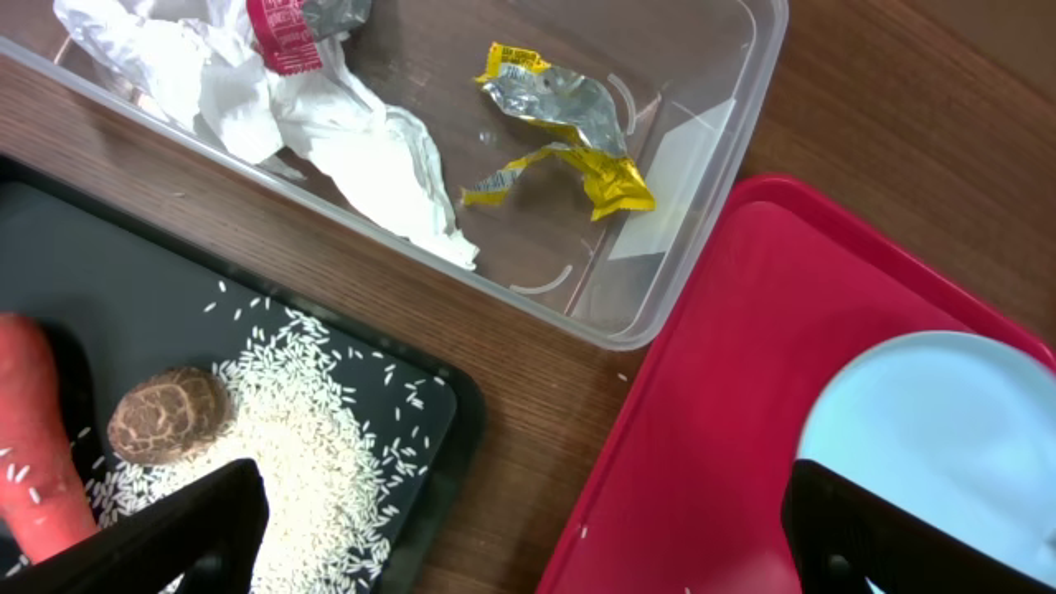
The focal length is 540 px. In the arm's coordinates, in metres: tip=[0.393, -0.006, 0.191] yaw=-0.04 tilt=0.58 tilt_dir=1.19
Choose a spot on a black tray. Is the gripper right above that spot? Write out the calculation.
Black tray: pixel (104, 278)
Spot straight below the gripper: (445, 392)
Offset right in the image ≈ -0.166 m
Offset up in the image ≈ 0.055 m
Image right, in the arm's axes = (cos(yaw), sin(yaw)) = (cos(-0.04), sin(-0.04)) = (0.999, -0.040)
Image up, in the arm's axes = (-sin(yaw), cos(yaw)) = (0.040, 0.999)
Move = offset right * image right + offset up * image up = -0.166 * (0.999, -0.040) + 0.055 * (0.040, 0.999) = (-0.164, 0.062) m
Target = tip + move = (0.393, -0.006) + (-0.164, 0.062) = (0.229, 0.056) m
Length of the move = sqrt((-0.164)^2 + 0.062^2) = 0.175 m
Lined up (within 0.02 m)? 0.175 >= 0.02, so no
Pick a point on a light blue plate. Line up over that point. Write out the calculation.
Light blue plate: pixel (933, 414)
Spot straight below the gripper: (445, 392)
Offset right in the image ≈ 0.323 m
Offset up in the image ≈ -0.017 m
Image right, in the arm's axes = (cos(yaw), sin(yaw)) = (cos(-0.04), sin(-0.04)) = (0.999, -0.040)
Image up, in the arm's axes = (-sin(yaw), cos(yaw)) = (0.040, 0.999)
Move = offset right * image right + offset up * image up = 0.323 * (0.999, -0.040) + (-0.017) * (0.040, 0.999) = (0.322, -0.030) m
Target = tip + move = (0.393, -0.006) + (0.322, -0.030) = (0.715, -0.036) m
Length of the move = sqrt(0.322^2 + (-0.030)^2) = 0.323 m
Lined up to begin with (within 0.02 m)? 0.323 >= 0.02, so no
